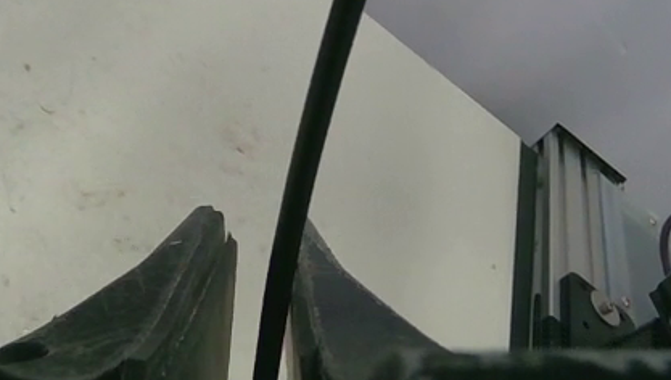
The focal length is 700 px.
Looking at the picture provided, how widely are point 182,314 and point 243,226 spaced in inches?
11.77

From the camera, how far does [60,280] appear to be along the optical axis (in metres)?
0.30

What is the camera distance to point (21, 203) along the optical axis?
309 millimetres

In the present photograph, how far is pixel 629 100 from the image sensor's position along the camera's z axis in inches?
27.34

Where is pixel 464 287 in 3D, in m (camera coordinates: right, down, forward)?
(0.085, 0.064, 0.480)

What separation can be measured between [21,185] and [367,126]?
0.27 m

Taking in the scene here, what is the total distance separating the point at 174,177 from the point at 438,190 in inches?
8.83

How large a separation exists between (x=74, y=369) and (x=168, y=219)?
0.30 m

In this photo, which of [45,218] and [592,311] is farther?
[592,311]

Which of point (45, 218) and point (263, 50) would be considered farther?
point (263, 50)

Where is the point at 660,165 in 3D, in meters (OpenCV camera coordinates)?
(0.325, -0.026, 0.726)

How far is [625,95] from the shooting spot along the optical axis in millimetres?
693

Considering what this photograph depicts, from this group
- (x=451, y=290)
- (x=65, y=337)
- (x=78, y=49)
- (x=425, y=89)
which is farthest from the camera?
(x=425, y=89)

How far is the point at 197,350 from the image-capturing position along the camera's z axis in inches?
3.89

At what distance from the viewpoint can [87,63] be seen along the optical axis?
382 millimetres

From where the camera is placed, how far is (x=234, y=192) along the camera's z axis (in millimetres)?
396

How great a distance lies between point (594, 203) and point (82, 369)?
0.67m

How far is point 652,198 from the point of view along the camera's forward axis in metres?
0.75

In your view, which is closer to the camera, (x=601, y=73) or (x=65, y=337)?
(x=65, y=337)

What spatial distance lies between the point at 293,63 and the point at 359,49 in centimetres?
9.1

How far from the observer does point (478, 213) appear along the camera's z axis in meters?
0.54

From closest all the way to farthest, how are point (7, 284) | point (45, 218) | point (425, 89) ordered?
1. point (7, 284)
2. point (45, 218)
3. point (425, 89)

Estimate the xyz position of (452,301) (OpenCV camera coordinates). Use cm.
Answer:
(7.4, 7.1, 46.2)
